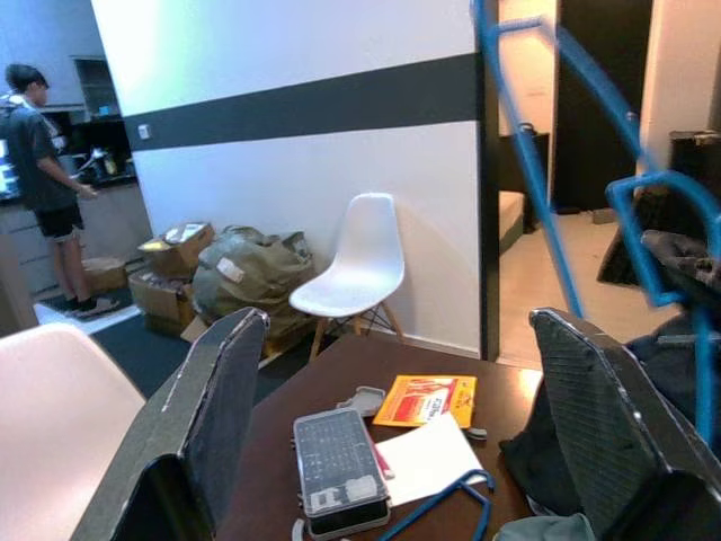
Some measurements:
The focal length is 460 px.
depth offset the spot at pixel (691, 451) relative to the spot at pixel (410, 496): -0.422 m
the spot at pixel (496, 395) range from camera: 0.636 m
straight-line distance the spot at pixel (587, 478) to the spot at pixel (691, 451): 0.024 m
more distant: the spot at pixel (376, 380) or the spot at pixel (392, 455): the spot at pixel (376, 380)
